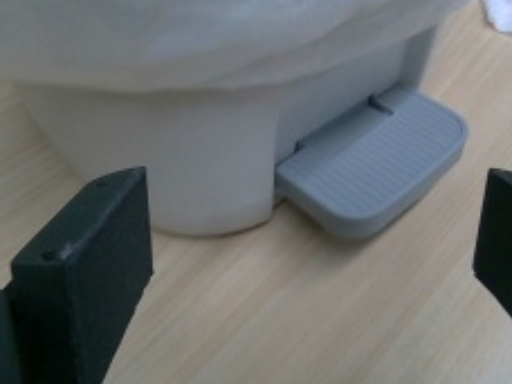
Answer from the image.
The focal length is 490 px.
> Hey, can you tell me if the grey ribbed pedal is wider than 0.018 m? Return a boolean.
True
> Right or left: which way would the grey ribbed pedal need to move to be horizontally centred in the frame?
Left
